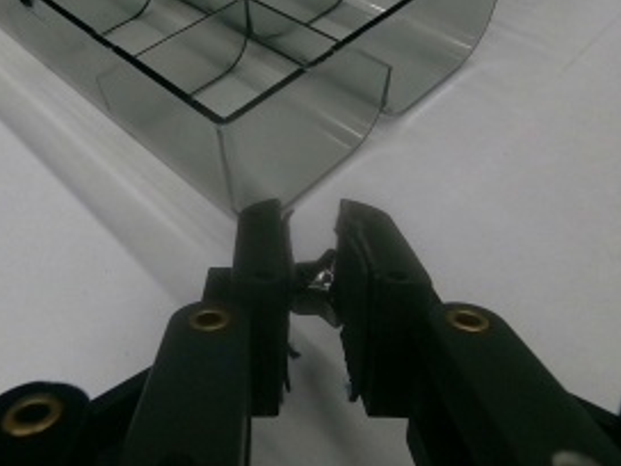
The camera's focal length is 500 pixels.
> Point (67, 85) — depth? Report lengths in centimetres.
About 17.8 centimetres.
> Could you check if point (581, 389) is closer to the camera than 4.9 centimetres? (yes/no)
No.
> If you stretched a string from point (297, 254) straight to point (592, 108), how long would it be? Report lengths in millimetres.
About 118 millimetres.
